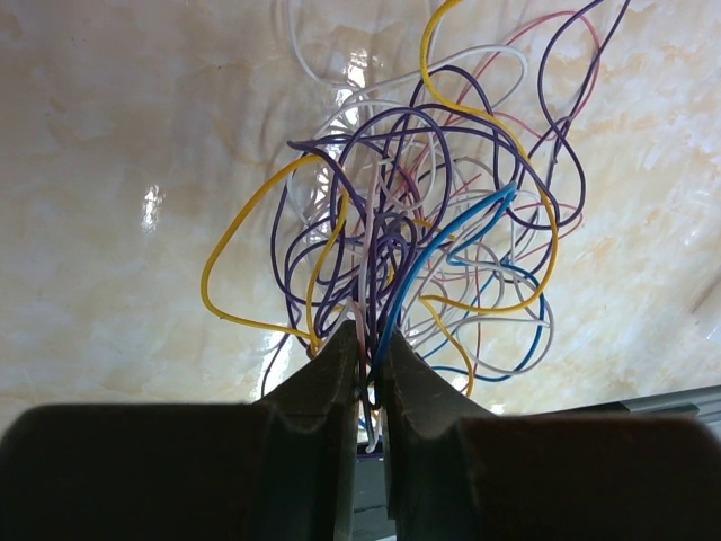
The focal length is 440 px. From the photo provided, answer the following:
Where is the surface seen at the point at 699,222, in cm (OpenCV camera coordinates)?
(27.5, -4.0, 36.0)

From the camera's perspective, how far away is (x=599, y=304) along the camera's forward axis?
1.189 feet

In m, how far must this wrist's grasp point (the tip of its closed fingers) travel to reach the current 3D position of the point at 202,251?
0.089

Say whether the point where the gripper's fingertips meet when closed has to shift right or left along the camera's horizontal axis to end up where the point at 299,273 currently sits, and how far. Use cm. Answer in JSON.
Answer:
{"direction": "left", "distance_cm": 3.5}

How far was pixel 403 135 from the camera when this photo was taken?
0.646 feet

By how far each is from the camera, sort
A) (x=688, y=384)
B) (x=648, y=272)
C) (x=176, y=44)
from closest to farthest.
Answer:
(x=176, y=44) < (x=648, y=272) < (x=688, y=384)

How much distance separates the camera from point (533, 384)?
38.8 centimetres

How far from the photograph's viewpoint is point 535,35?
205mm

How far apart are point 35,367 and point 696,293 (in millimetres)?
529

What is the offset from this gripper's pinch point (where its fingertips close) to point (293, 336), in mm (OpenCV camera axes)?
(-41, 16, 92)

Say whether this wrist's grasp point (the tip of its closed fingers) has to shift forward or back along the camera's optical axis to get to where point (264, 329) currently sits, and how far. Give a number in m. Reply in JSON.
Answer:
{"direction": "forward", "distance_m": 0.081}

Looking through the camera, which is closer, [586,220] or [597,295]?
[586,220]

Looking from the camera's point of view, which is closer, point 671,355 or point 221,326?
point 221,326

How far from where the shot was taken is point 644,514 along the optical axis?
0.095 ft

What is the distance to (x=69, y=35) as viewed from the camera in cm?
13.6

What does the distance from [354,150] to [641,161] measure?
0.208 m

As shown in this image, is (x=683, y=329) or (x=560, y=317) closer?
(x=560, y=317)

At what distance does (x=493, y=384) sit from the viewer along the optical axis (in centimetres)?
36.0

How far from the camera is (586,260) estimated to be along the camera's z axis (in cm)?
32.1

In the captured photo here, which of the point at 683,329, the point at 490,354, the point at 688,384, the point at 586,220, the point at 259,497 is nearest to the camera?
the point at 259,497

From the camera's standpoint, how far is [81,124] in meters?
0.150

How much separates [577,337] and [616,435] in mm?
383

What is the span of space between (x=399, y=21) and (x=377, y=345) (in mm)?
134

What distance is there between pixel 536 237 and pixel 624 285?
137mm

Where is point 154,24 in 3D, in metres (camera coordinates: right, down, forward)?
(-0.070, -0.081, 0.143)

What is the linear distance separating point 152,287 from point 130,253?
1.9cm

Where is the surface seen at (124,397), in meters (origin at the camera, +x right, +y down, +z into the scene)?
(-0.120, 0.062, 0.216)
